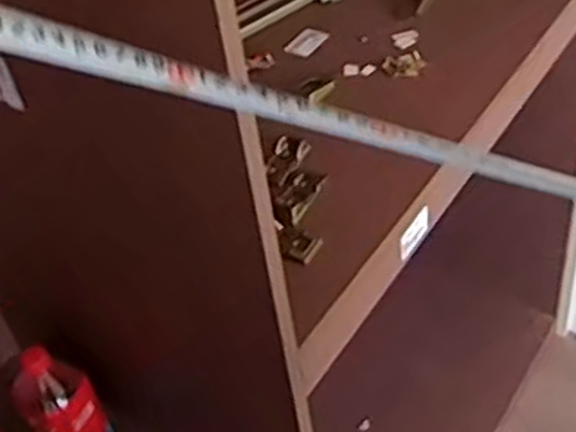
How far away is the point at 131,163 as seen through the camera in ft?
3.76

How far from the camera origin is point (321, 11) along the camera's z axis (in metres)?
1.21

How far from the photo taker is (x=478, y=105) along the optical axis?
3.553ft

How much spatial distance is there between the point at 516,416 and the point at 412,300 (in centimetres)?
31.7

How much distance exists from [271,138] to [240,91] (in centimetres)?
64.2

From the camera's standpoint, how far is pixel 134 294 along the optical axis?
1.17 m

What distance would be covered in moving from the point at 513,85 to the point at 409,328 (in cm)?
83.8

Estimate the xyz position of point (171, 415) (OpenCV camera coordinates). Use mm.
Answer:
(-159, 270, 1152)

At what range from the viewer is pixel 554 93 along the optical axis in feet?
4.78

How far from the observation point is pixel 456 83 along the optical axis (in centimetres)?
108.6

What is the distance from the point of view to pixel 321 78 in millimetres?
1078

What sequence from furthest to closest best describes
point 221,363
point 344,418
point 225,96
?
point 344,418 → point 221,363 → point 225,96

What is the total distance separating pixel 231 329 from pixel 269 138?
11.35 inches

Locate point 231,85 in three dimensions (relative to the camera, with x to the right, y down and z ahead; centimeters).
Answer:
(-2.7, -6.3, 39.2)

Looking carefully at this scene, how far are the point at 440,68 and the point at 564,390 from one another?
0.93 meters

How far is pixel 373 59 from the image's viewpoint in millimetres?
1110

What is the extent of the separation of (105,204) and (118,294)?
12.8cm

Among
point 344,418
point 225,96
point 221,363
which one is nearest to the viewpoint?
point 225,96

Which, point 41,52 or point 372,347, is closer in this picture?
point 41,52

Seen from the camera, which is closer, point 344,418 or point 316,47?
point 316,47

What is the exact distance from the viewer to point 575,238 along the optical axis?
1.68 meters

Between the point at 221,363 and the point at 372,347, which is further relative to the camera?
the point at 372,347

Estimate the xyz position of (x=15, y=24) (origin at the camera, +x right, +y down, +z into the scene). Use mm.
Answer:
(-129, -91, 389)
